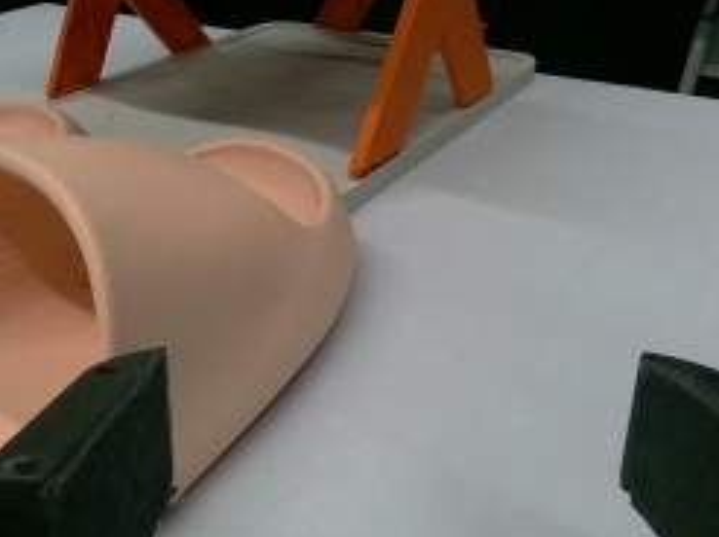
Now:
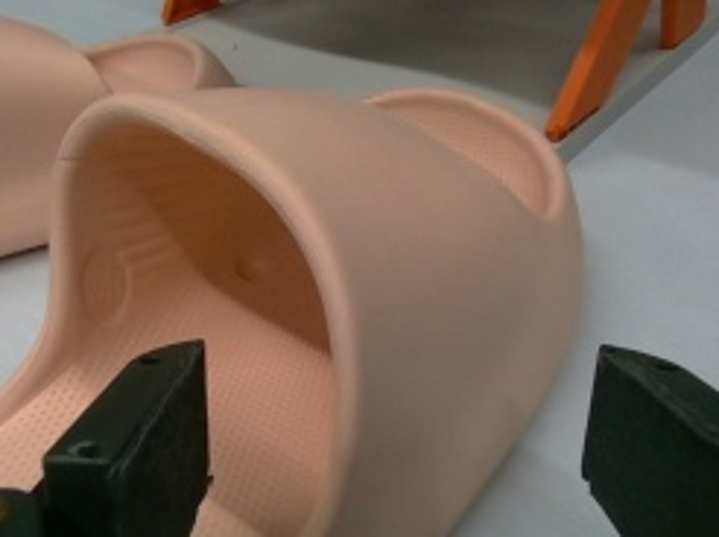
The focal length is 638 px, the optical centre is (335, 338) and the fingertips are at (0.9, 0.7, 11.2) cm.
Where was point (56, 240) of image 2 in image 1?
out of view
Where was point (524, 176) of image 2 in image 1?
[299, 198]
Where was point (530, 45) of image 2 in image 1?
[355, 107]
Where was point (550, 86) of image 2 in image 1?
[354, 136]
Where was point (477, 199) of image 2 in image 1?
[238, 211]
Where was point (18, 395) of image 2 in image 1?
out of view
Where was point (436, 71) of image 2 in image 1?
[274, 130]
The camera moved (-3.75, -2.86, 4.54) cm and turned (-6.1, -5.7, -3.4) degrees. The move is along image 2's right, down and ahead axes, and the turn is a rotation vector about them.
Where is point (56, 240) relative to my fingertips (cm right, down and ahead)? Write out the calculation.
Same point in image 1: out of view, so can't triangulate
Depth ~ 13.6 cm
Right of the camera = (x - centre x) * depth / focal length = (56 - 335) * 13.6 / 638 = -5.9 cm
Down from the camera = (y - centre y) * depth / focal length = (240 - 338) * 13.6 / 638 = -2.1 cm
Offset = (right, down, depth) - fingertips = (-5.9, -2.1, 13.6) - (0.9, 0.7, 11.2) = (-6.8, -2.8, 2.4) cm
Between the fingers? no
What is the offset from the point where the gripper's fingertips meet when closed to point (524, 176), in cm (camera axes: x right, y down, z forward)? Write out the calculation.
Same point in image 1: (299, 198)
Lens distortion: small
Without the rotation = (299, 198) rotated by (6.1, 5.7, 3.4) degrees = (373, 125)
Disparity in x = 373 - 524 = -151 px
Pixels from centre = 373 - 335 = 38 px
Depth = (focal length * move right - pixels from centre * move ahead) / disparity = (638 * (-3.75) - 38 * 4.54) / (-151) = (-2392.5 - 172.52) / (-151) = -2565.02 / (-151) = 17.0 cm
Right of the camera = (x - centre x) * depth / focal length = (524 - 335) * 17.0 / 638 = 5.0 cm
Down from the camera = (y - centre y) * depth / focal length = (176 - 338) * 17.0 / 638 = -4.3 cm
Offset = (right, down, depth) - fingertips = (5.0, -4.3, 17.0) - (0.9, 0.7, 11.2) = (4.1, -5.0, 5.8) cm
Between the fingers? no
